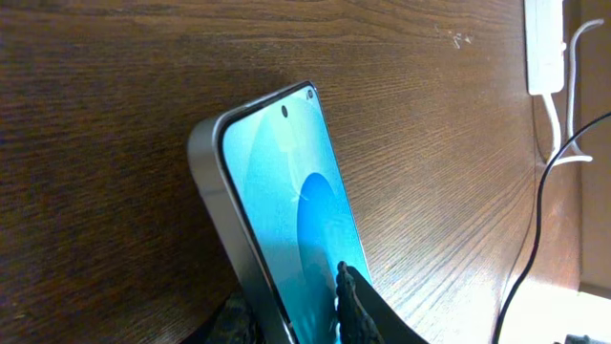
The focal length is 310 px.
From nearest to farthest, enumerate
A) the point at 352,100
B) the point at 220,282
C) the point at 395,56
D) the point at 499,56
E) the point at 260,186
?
the point at 260,186 < the point at 220,282 < the point at 352,100 < the point at 395,56 < the point at 499,56

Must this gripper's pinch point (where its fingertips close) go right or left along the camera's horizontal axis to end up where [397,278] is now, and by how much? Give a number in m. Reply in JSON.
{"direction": "right", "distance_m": 0.051}

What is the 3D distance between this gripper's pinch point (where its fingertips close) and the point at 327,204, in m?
0.025

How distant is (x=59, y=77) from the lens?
7.1 centimetres

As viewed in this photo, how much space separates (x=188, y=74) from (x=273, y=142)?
0.121 feet

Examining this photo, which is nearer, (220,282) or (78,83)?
(78,83)

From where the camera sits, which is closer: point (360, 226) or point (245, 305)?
point (245, 305)

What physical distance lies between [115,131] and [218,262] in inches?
1.91

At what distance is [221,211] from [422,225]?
15.6cm

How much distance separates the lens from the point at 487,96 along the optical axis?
26.1cm

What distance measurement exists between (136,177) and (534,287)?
48.6cm

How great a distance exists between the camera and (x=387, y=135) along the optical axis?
6.35 inches

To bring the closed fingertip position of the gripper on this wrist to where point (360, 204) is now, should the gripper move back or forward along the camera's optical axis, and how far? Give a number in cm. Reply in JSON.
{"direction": "forward", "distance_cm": 5.1}

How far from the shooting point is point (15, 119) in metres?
0.066

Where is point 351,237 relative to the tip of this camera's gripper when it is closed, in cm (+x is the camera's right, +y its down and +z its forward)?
(1.8, -0.9, 2.1)

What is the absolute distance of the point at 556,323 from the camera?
51.2cm

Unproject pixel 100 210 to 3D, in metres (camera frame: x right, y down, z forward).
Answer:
(-0.051, 0.010, 0.077)

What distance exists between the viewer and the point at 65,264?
0.072 m

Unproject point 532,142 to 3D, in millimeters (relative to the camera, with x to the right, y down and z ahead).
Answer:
(274, -36, 372)

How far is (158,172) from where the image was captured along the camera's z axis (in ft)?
0.282

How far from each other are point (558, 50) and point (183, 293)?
43.3cm

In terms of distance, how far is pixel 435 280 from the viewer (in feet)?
0.663

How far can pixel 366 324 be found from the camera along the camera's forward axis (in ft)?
0.211

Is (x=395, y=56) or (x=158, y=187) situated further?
(x=395, y=56)

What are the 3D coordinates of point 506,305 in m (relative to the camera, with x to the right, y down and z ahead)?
(0.196, 0.130, 0.301)

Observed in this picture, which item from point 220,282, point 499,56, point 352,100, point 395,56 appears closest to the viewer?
point 220,282
